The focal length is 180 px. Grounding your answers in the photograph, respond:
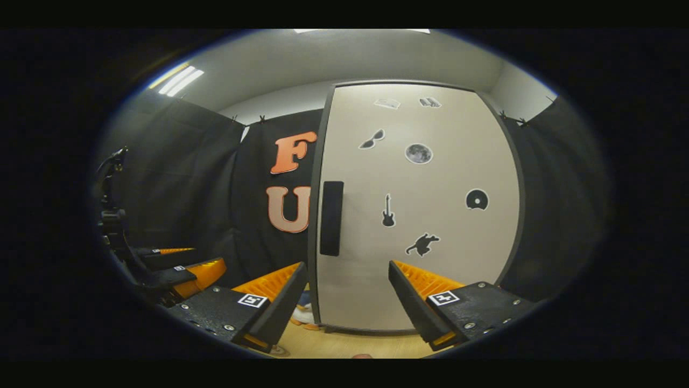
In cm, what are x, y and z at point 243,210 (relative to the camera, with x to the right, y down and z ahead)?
(-66.2, 9.2, 97.3)

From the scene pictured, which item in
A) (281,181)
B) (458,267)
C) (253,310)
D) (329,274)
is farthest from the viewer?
(281,181)

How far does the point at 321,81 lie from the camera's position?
5.081ft

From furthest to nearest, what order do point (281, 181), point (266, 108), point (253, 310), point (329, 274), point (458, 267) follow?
point (266, 108) > point (281, 181) > point (329, 274) > point (458, 267) > point (253, 310)

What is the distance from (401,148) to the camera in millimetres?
281

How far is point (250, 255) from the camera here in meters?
0.967

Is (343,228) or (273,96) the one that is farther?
(273,96)

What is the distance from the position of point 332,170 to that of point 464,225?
26.1 centimetres

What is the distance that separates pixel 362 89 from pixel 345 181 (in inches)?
10.23

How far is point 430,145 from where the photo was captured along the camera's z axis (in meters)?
0.267

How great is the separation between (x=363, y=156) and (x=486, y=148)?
24.8cm

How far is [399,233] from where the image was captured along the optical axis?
267 mm

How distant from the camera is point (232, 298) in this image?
0.063 m

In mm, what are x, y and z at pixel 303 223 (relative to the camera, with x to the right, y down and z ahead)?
(-229, 152, 899)

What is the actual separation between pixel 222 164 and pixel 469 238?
1229mm

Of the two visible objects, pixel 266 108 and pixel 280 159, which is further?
pixel 266 108

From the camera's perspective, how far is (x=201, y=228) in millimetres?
715

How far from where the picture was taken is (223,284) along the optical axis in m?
0.717

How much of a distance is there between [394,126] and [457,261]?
30.1 centimetres

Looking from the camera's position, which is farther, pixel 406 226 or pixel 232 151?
pixel 232 151

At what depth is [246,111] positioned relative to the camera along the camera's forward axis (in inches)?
54.98

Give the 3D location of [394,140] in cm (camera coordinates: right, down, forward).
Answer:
(8.8, -12.0, 28.7)

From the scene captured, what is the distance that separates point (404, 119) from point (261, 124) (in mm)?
1112
